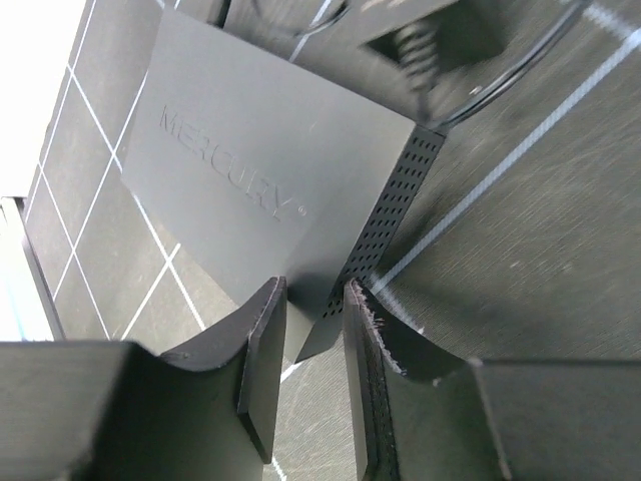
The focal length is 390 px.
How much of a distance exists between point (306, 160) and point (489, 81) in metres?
0.066

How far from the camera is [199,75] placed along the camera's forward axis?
178mm

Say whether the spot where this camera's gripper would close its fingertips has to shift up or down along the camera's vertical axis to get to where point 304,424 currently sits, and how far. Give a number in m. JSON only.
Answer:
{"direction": "down", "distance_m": 0.068}

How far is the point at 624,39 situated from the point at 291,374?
6.78 inches

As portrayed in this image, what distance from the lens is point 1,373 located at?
3.3cm

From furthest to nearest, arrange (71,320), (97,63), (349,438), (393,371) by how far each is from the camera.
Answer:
1. (71,320)
2. (97,63)
3. (349,438)
4. (393,371)

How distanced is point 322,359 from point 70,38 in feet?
1.126

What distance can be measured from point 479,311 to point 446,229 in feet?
0.098

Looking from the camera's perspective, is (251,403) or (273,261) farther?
(273,261)

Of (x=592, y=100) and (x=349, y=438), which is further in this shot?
(x=349, y=438)

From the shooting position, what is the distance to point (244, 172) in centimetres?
16.2

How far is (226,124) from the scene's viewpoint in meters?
0.168

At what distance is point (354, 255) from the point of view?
13.5cm

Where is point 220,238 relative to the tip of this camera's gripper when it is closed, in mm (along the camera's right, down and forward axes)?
(-42, -18, 25)

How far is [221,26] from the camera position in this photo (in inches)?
8.18

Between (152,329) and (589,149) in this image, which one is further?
(152,329)

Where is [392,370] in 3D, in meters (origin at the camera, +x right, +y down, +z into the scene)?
(0.011, 0.021, 0.063)

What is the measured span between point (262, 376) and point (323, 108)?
9.3cm

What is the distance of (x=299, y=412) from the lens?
184 mm

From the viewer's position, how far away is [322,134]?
0.137 metres

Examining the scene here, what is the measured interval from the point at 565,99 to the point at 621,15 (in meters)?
0.024

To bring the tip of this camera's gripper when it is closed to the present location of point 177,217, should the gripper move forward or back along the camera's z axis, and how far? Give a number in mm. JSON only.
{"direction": "forward", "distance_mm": 45}

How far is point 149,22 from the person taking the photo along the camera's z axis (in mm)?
250

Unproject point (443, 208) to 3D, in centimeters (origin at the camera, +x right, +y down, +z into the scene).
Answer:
(4.3, -1.1, 13.8)

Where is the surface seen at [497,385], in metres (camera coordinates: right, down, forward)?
(0.015, 0.012, 0.032)

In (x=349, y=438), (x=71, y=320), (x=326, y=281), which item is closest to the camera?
(x=326, y=281)

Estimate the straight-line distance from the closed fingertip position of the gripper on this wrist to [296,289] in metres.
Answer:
0.007
